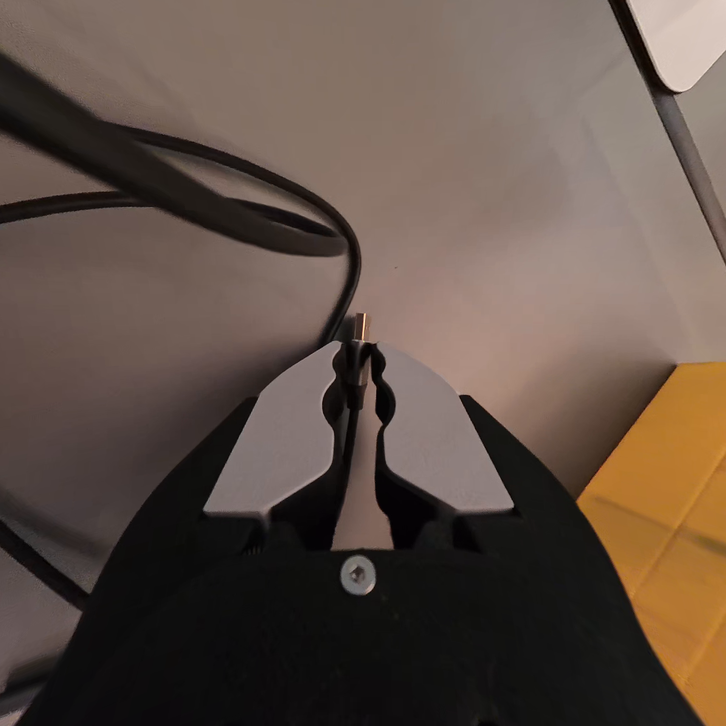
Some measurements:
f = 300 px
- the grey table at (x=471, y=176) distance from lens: 167 mm
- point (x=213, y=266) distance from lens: 128 mm
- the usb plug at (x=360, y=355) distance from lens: 134 mm
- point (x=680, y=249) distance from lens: 228 mm
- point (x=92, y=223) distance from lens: 114 mm
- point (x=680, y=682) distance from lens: 115 mm
